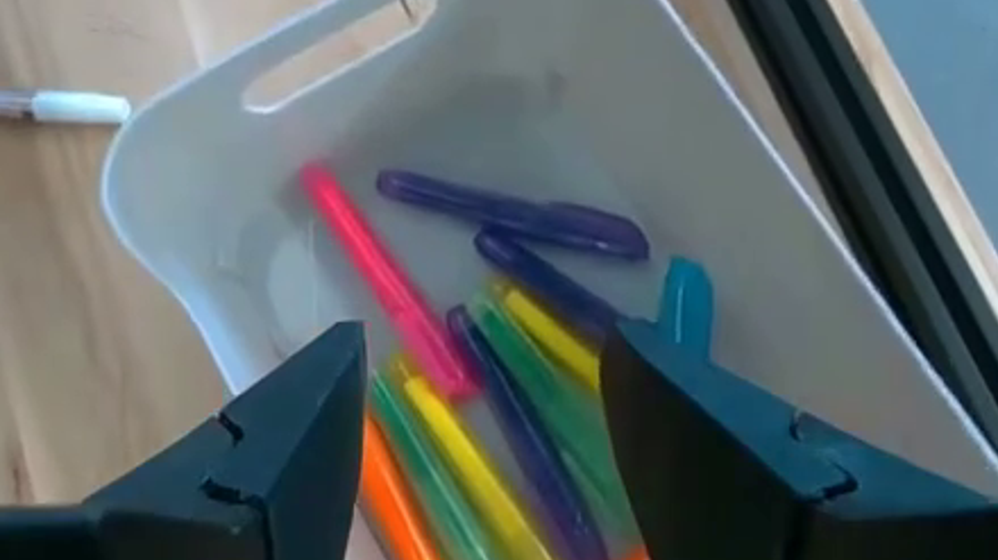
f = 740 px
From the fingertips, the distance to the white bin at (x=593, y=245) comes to 0.128 m.
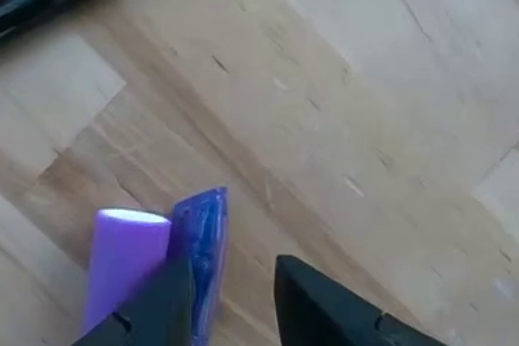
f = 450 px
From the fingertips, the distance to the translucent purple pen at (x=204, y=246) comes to 0.011 m.
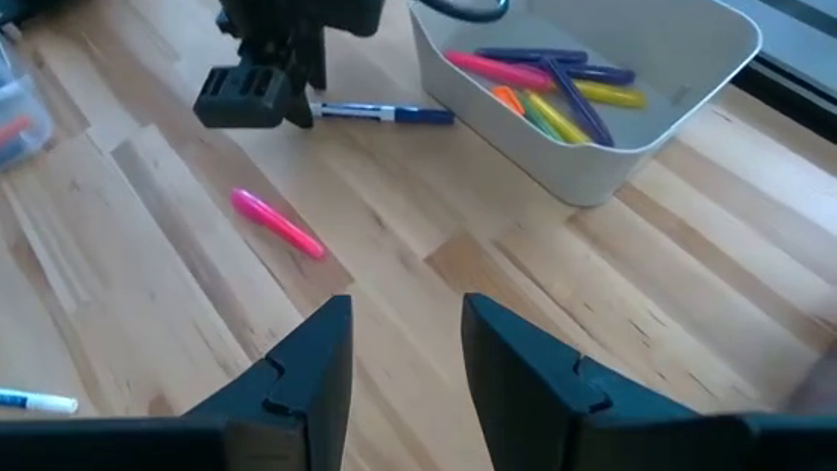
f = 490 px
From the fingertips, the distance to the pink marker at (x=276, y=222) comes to 0.258 m.
